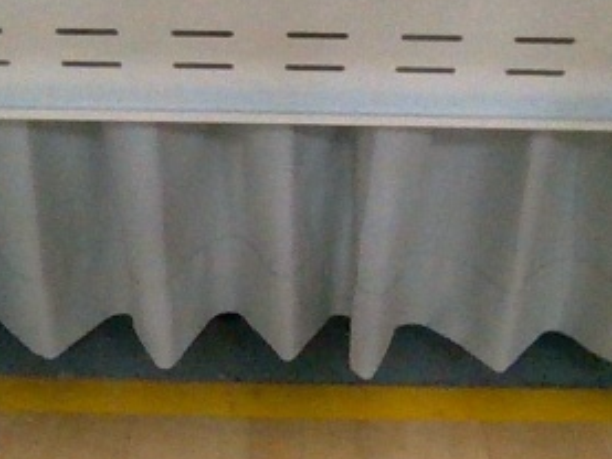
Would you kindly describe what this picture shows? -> A pale panel with two rows of dark slots sits above a wavy grey curtain, with a dark band, a yellow stripe and a tan surface below.
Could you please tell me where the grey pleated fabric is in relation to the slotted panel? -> Hanging below it
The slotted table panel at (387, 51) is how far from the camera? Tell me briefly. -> The range from the camera to the slotted table panel at (387, 51) is 703 millimeters.
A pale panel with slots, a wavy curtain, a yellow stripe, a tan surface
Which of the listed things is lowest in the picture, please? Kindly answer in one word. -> Surface
